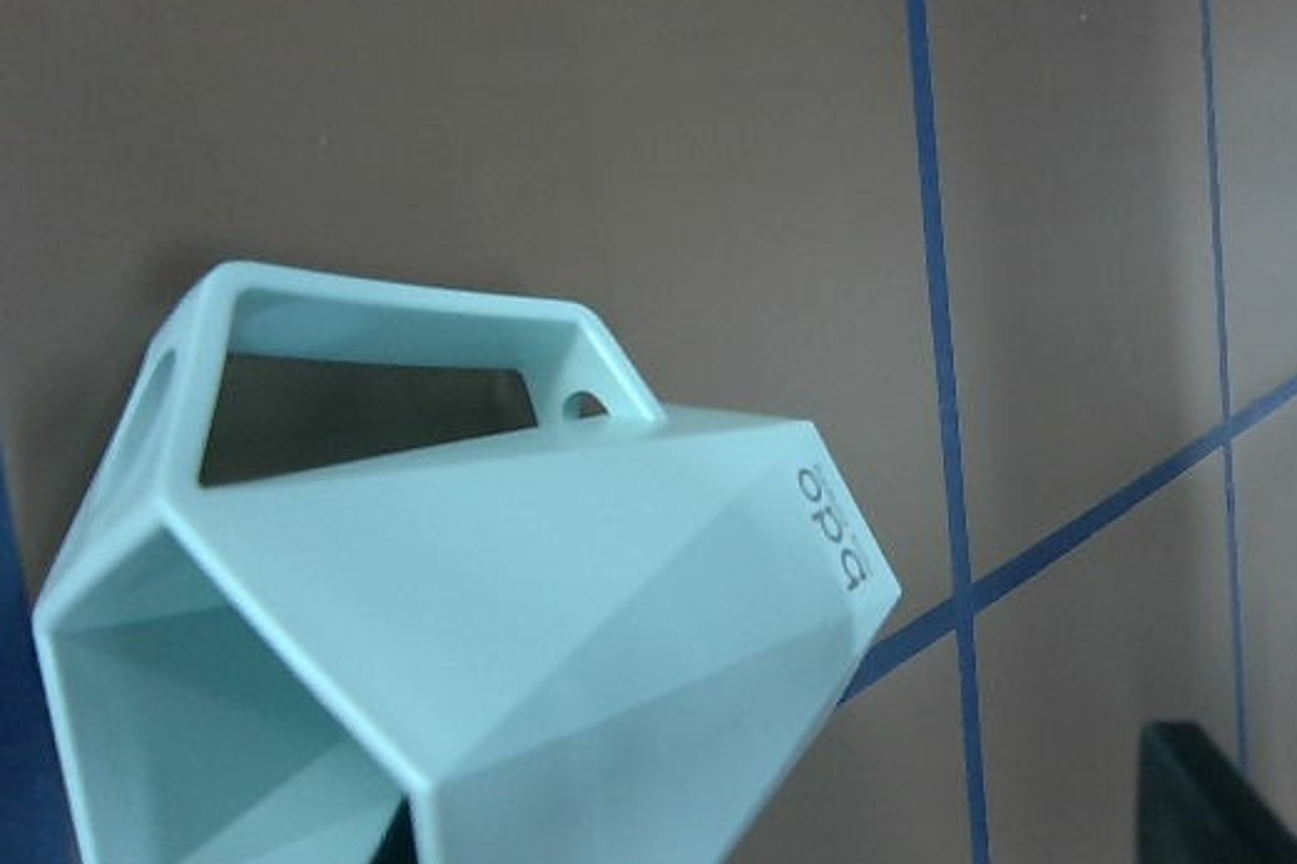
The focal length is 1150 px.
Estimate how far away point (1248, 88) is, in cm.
54.3
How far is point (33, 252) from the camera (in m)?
0.15
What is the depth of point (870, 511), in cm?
30.2
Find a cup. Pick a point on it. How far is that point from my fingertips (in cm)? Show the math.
Where the fingertips would meet: pixel (813, 762), depth: about 16.0 cm
Cup: pixel (494, 643), depth: about 12.5 cm
Forward = object depth - fingertip depth = 12.5 - 16.0 = -3.5 cm
Right of the fingertips: about -3.7 cm
Down from the fingertips: about -2.5 cm
Distance = sqrt(forward^2 + right^2 + down^2) = sqrt((-3.5)^2 + (-3.7)^2 + (-2.5)^2) = 5.7 cm
